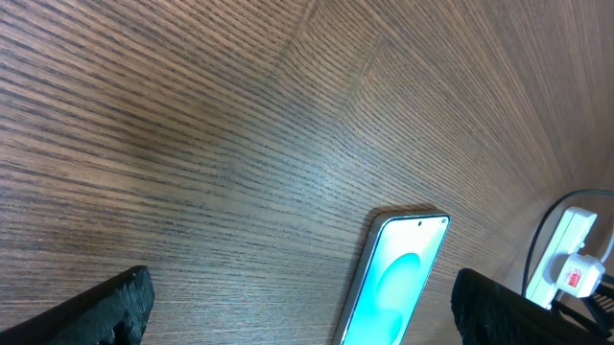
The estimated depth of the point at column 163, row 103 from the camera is 9.5cm.
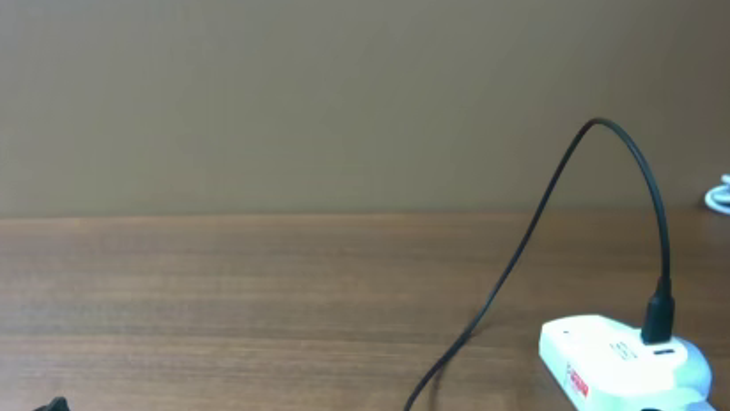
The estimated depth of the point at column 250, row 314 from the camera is 46.0cm.
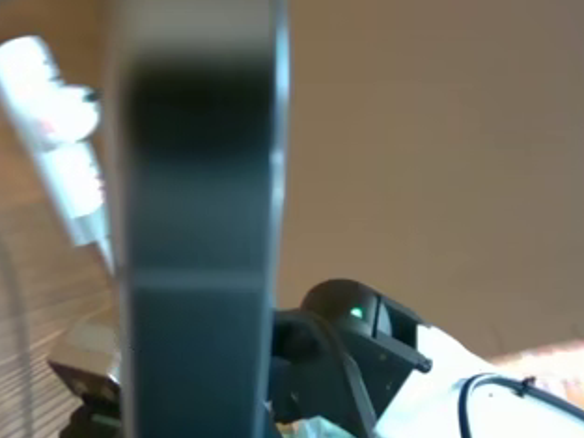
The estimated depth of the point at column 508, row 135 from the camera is 85.1cm.
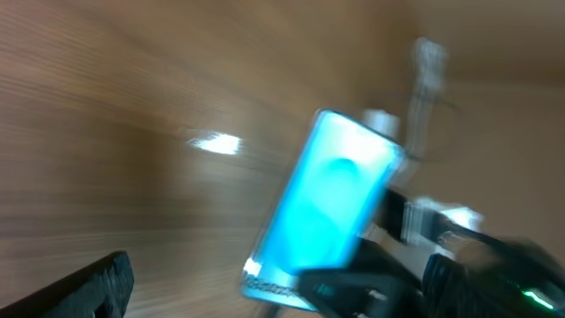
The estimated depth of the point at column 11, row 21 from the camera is 15.2cm.
